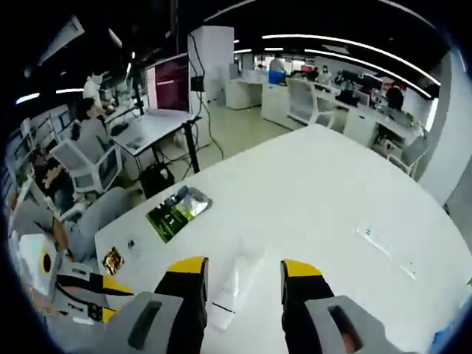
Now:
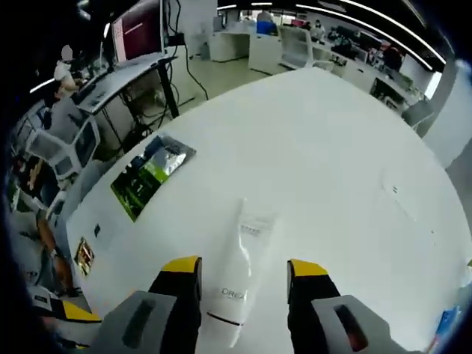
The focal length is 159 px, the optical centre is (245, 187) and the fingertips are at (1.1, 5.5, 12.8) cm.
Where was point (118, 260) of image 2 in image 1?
[148, 268]
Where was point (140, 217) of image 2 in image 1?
[170, 241]
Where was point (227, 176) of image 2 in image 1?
[235, 221]
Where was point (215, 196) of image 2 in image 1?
[226, 233]
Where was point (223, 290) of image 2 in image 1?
[224, 288]
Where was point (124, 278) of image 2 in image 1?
[150, 281]
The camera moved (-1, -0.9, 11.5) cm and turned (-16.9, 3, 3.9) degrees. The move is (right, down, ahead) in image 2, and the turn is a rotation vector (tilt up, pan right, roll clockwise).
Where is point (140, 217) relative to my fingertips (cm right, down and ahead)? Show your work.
Same point in image 1: (170, 241)
Lens distortion: too large to triangulate
Estimated depth: about 20.0 cm
Right of the camera: about -16.1 cm
Down from the camera: about 4.5 cm
Offset = (right, down, depth) - fingertips = (-16.1, 4.5, 20.0) - (1.1, 5.5, 12.8) = (-17.2, -1.0, 7.2) cm
Between the fingers? no
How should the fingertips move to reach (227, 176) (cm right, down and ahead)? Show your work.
Same point in image 1: (235, 221)
Lens distortion: small
Corrected for the turn = (235, 221) rotated by (16.9, -3, -3.9) degrees = (228, 175)
Disparity in x = 228 - 227 = 1 px, too small to triangulate
Estimated depth: about 23.7 cm
Right of the camera = (x - centre x) * depth / focal length = (227 - 245) * 23.7 / 159 = -2.7 cm
Down from the camera = (y - centre y) * depth / focal length = (176 - 187) * 23.7 / 159 = -1.6 cm
Offset = (right, down, depth) - fingertips = (-2.7, -1.6, 23.7) - (1.1, 5.5, 12.8) = (-3.8, -7.1, 10.9) cm
Between the fingers? no
